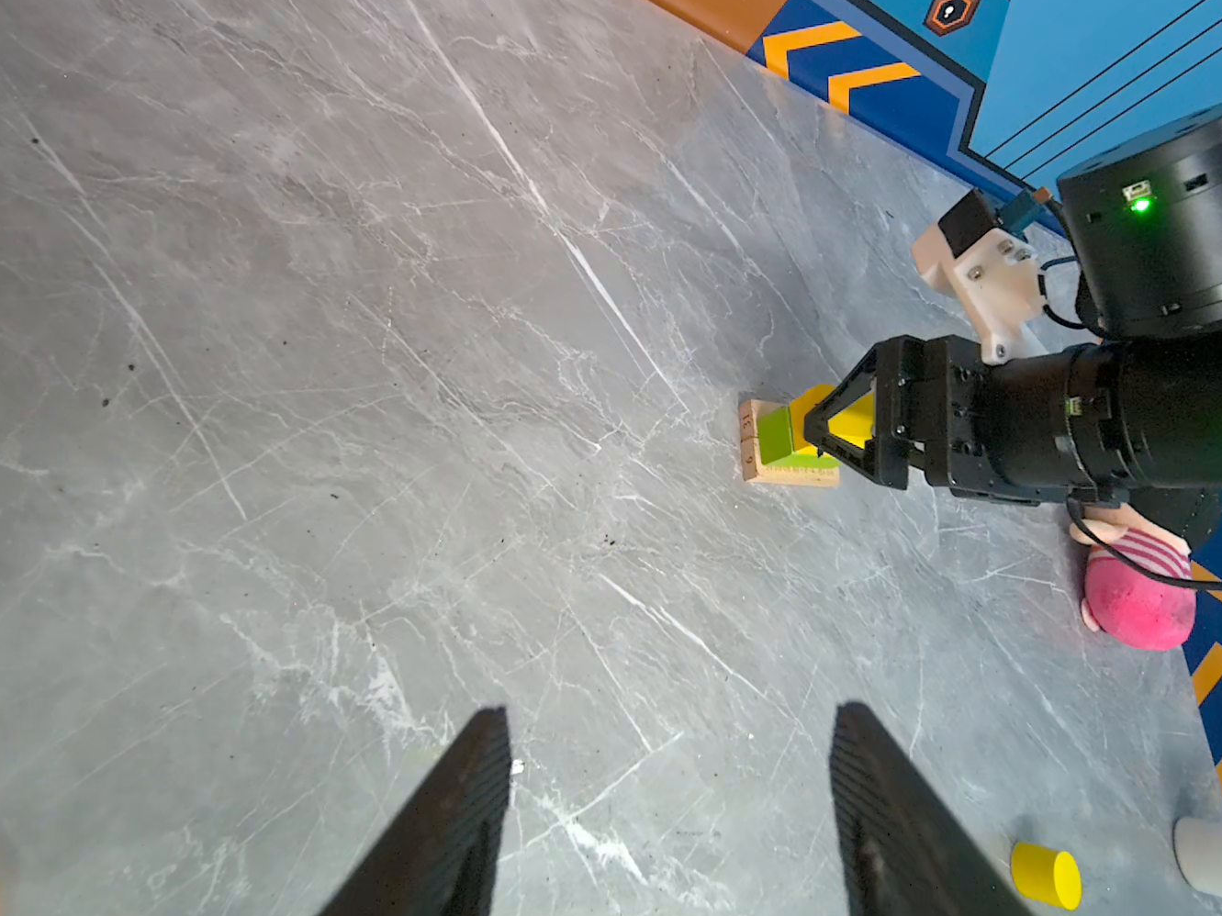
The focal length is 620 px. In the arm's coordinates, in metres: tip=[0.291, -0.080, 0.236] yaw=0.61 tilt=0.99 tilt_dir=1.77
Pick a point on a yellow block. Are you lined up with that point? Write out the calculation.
Yellow block: at (852, 416)
Going straight down, the gripper lands at: (400, 705)
Error right in the image ≈ 0.197 m
Error up in the image ≈ 0.133 m
Image right, in the arm's axes = (cos(yaw), sin(yaw)) = (cos(0.61), sin(0.61)) = (0.820, 0.573)
Image up, in the arm's axes = (-sin(yaw), cos(yaw)) = (-0.573, 0.820)
Move = error right × image right + error up × image up = 0.197 × (0.820, 0.573) + 0.133 × (-0.573, 0.820) = (0.085, 0.222) m
Target = tip + move = (0.291, -0.080) + (0.085, 0.222) = (0.376, 0.142) m
Length of the move = √(0.085² + 0.222²) = 0.238 m
Lined up (within 0.02 m)? 0.238 ≥ 0.02, so no
